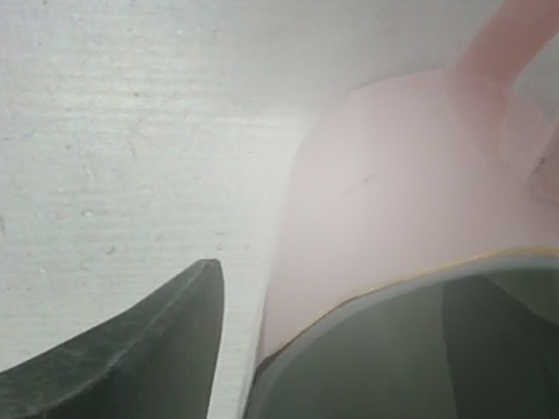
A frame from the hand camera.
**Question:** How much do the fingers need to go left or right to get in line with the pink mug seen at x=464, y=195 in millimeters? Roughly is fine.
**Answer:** 21mm to the right.

